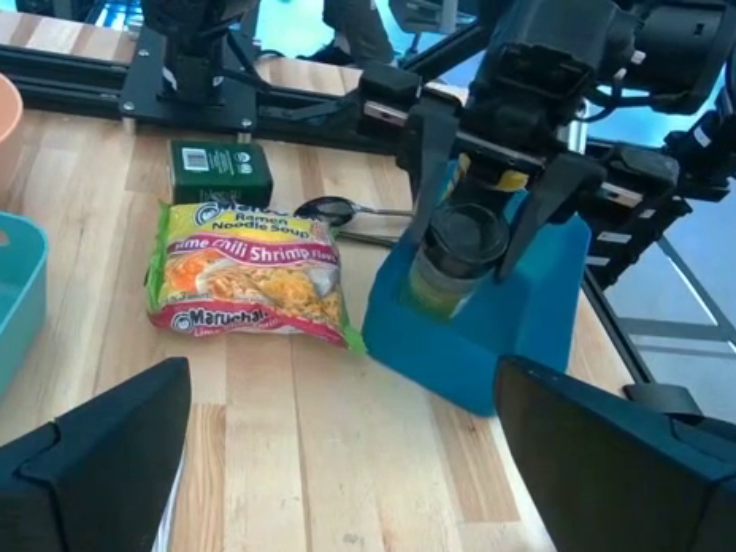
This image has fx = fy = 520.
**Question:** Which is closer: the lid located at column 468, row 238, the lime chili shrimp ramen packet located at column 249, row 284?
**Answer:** The closer one is the lid.

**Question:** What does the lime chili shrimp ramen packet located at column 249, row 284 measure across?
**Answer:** I'd put it at 13.2 centimeters.

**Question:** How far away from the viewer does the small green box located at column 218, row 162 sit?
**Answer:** Roughly 42.5 centimeters.

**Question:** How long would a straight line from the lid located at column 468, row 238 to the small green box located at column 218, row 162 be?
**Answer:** About 22.9 centimeters apart.

